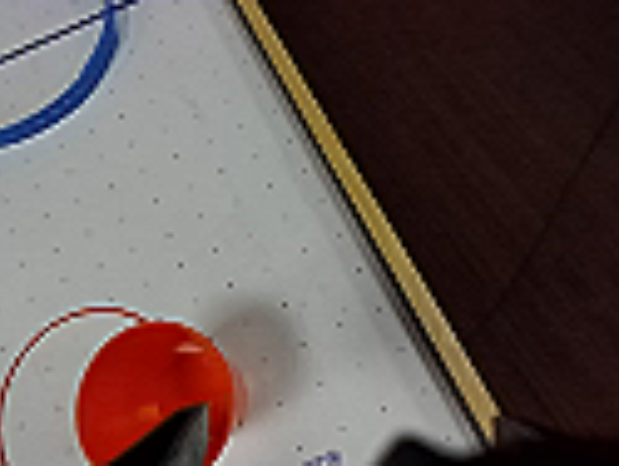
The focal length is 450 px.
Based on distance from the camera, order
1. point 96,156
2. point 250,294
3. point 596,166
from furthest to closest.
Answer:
point 596,166, point 96,156, point 250,294

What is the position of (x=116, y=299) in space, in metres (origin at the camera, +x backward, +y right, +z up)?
(-0.288, -0.128, -0.044)

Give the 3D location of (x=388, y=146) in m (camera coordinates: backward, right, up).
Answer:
(-1.151, 0.199, 0.220)

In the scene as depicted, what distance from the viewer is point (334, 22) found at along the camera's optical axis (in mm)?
1279

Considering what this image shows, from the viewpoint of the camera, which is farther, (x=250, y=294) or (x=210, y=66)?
(x=210, y=66)

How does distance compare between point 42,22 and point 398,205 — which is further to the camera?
point 398,205

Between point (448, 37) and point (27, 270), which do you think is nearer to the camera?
point (27, 270)

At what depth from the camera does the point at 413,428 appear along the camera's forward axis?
0.253 metres

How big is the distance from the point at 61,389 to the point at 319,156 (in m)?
0.225

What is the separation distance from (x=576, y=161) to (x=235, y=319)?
1088 mm

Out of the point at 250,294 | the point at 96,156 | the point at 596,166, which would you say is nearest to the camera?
the point at 250,294

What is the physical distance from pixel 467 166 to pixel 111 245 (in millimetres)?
987

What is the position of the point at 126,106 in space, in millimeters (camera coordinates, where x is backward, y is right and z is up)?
(-324, -136, 94)

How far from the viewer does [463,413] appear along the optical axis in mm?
253

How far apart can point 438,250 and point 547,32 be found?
0.662 meters

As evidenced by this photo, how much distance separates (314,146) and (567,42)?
118.6cm

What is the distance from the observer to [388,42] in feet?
4.064

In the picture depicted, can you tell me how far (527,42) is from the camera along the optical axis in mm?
1202

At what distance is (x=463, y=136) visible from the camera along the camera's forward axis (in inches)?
45.01

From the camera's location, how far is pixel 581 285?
3.320 feet

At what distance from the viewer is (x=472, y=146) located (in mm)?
1133

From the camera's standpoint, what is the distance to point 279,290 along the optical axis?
0.911 feet

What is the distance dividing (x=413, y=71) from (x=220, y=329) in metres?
1.102
